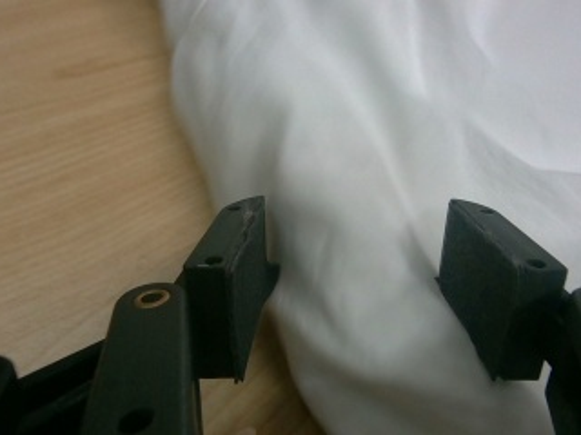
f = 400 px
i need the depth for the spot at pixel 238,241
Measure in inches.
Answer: 3.1
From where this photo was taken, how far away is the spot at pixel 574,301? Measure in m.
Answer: 0.064
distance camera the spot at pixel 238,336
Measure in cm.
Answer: 7.7
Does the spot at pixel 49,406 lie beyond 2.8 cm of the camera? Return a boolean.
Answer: true
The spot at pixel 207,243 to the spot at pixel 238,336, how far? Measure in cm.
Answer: 1.9
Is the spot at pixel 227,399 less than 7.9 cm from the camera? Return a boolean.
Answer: false
